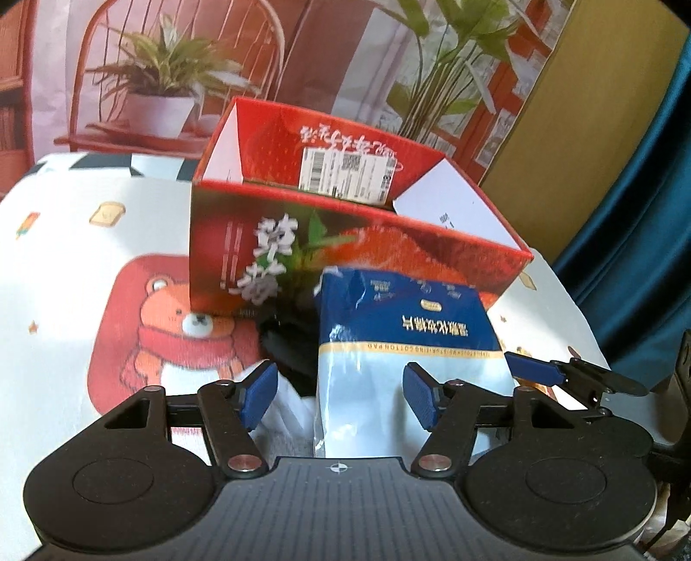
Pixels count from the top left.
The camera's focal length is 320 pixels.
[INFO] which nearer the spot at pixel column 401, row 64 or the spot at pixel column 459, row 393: The spot at pixel column 459, row 393
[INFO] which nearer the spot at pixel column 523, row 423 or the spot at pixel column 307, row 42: The spot at pixel column 523, row 423
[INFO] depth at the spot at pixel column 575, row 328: 47 cm
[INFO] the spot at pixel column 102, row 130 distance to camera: 45 cm
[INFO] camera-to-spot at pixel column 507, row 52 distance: 46 cm
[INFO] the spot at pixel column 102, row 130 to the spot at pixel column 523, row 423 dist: 74 cm
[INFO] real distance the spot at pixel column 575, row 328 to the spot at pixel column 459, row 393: 55 cm
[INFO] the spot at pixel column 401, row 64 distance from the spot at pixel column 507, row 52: 24 cm
